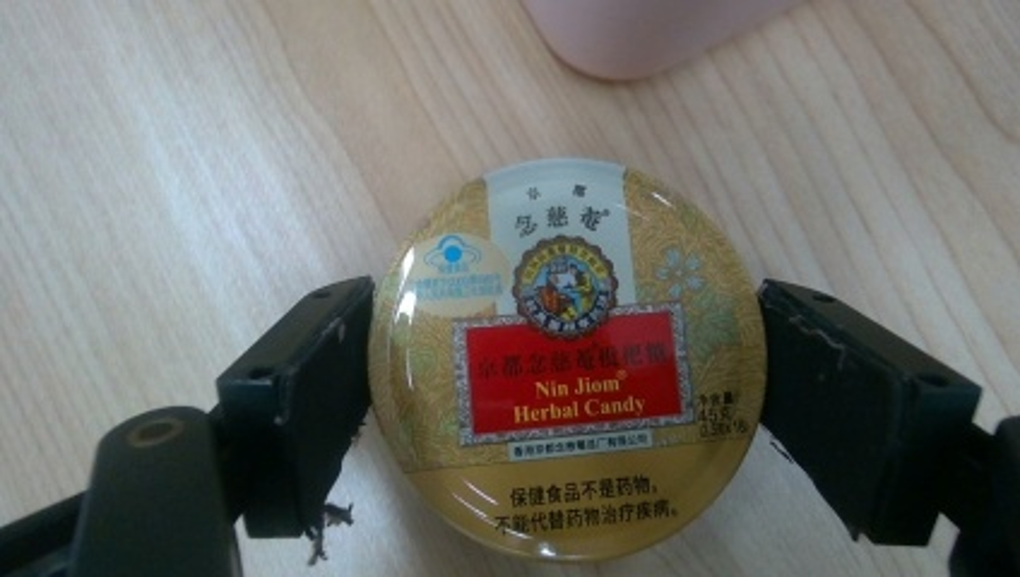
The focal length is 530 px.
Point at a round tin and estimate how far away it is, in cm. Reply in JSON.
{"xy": [568, 347], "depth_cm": 8.0}
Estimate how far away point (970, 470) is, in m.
0.062
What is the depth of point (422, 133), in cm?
11.8
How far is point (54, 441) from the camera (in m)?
0.108
